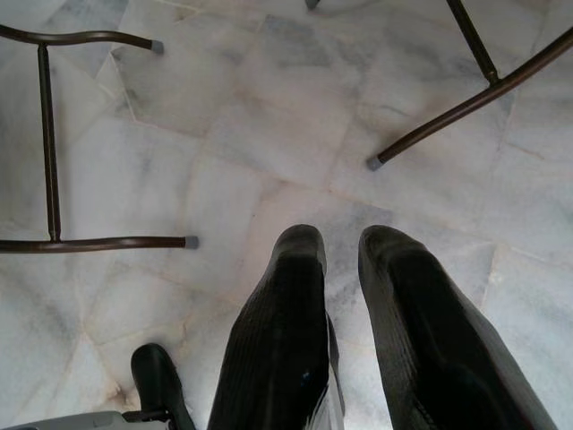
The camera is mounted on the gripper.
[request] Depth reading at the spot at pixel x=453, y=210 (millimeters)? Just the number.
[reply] 671
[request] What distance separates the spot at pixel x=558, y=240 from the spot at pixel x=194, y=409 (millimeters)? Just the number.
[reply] 706
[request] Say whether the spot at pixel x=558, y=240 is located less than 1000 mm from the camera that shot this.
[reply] yes
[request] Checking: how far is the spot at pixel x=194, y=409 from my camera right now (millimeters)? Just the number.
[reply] 635
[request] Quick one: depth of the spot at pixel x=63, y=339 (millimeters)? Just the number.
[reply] 698
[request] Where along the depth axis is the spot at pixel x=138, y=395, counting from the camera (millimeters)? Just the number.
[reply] 650
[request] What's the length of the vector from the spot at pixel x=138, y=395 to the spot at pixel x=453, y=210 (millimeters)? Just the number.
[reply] 665
